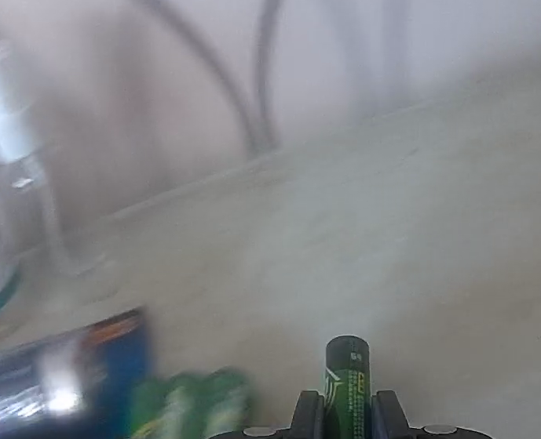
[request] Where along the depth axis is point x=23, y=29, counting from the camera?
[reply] Approx. 22.4 centimeters
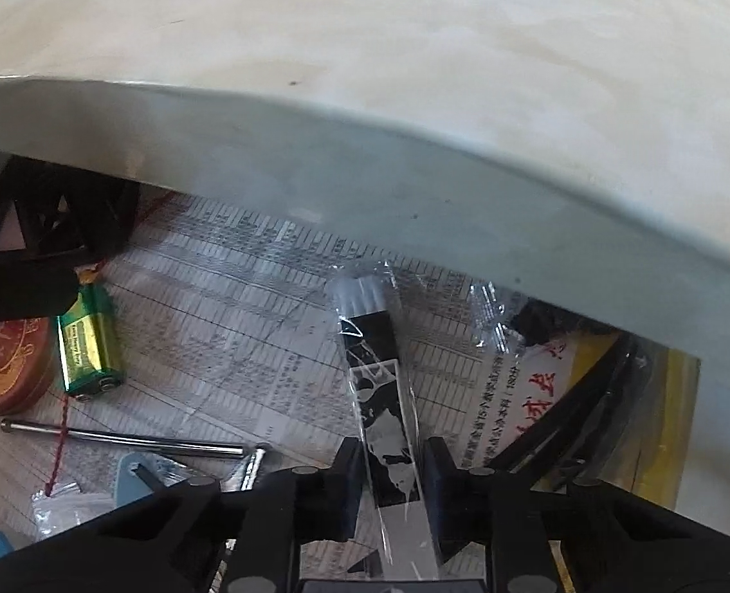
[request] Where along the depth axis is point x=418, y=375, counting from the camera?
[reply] Approx. 19.5 centimeters
